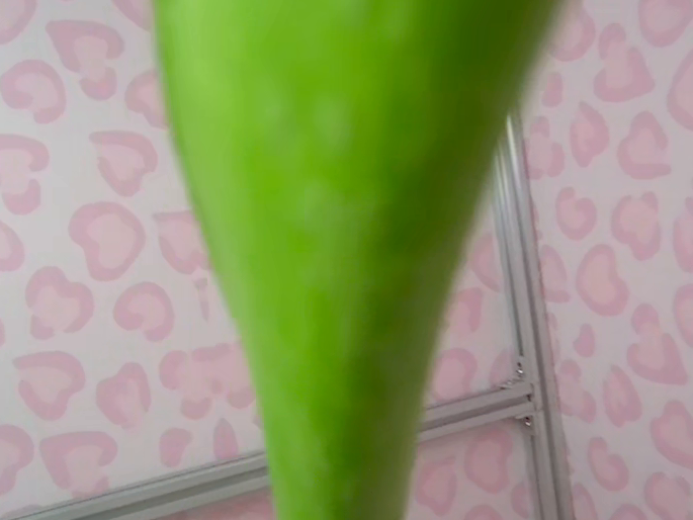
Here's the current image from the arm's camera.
depth from camera for the point at (141, 409)
Answer in millimetres. Number only.
660
Give the 3D distance separating the point at (639, 451) and the point at (133, 112). Answer in millimetres. Number only.
614
what depth is the point at (5, 18) at
Answer in millimetres. Number only.
632
